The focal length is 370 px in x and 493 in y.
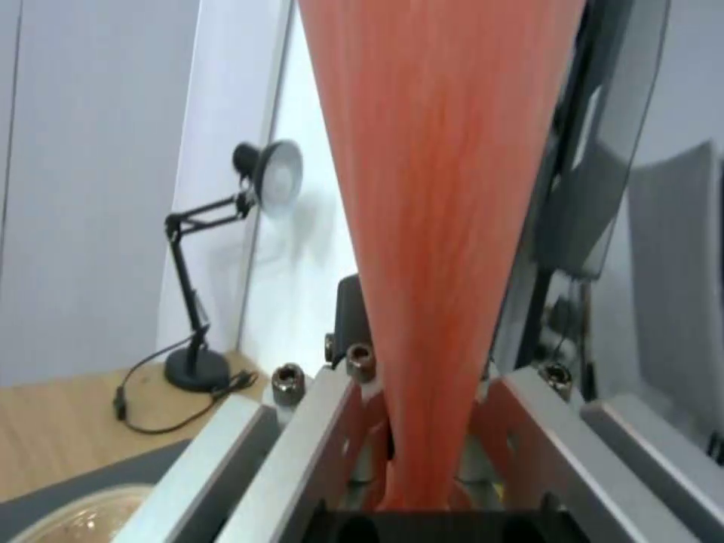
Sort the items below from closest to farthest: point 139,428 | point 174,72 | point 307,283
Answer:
point 139,428 → point 307,283 → point 174,72

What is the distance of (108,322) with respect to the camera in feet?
3.686

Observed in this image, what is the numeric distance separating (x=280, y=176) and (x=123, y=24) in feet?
2.219

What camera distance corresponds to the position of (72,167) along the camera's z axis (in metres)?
0.980

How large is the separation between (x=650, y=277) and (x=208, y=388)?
5.130ft

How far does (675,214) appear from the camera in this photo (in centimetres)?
121.0

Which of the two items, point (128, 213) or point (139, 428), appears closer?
point (139, 428)

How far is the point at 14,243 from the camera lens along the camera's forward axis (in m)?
0.928

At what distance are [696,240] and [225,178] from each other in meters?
1.446

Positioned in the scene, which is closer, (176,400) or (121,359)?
(176,400)

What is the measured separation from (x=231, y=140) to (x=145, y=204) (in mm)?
338

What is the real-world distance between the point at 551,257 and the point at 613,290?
6.997 ft

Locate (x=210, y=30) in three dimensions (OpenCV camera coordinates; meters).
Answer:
(-0.463, -0.547, 1.107)

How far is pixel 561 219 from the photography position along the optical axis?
53.4 cm

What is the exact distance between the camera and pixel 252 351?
1.008 m

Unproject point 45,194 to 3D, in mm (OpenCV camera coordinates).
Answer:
(-833, -148, 951)

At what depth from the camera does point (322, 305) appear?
854 mm

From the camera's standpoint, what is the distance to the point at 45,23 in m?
0.890

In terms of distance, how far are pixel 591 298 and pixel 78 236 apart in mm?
2590

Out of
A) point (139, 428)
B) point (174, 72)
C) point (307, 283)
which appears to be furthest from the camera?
point (174, 72)

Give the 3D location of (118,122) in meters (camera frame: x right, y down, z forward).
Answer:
(-0.698, -0.315, 1.036)

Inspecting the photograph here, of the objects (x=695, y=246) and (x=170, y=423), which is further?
(x=695, y=246)

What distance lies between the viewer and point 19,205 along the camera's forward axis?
91.9cm
